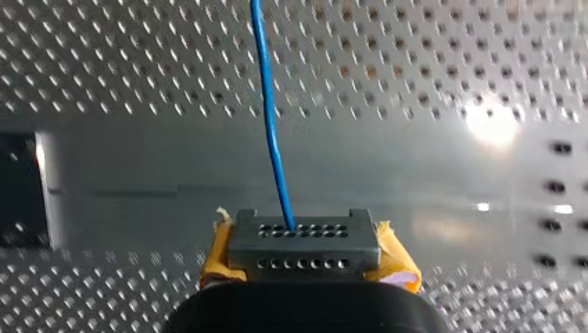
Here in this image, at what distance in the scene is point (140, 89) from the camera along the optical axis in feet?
1.088

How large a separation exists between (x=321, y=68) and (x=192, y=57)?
10.0 centimetres

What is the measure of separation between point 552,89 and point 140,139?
1.053ft

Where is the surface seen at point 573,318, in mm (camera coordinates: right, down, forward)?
(232, 117, 349)

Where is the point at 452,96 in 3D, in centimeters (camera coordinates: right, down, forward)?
(11.9, -6.2, 31.9)

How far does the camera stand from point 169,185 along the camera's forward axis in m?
0.347

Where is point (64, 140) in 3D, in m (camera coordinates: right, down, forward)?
(-0.190, -0.031, 0.344)

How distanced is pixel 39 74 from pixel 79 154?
0.070 meters

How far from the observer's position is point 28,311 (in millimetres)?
379

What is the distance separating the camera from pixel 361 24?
0.312m

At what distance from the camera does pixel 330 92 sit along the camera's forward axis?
323 millimetres

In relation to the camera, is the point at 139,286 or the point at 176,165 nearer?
the point at 176,165

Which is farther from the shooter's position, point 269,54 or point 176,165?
point 176,165

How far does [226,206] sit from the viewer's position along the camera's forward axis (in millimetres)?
348

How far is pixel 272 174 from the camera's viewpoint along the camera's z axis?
34.0 cm

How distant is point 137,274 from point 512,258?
0.315 m

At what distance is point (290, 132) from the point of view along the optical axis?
33.2 centimetres

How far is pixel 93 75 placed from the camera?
0.331 m

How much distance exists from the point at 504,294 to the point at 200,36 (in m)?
0.322

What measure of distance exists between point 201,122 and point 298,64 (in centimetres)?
9.0

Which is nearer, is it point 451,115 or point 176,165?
point 451,115
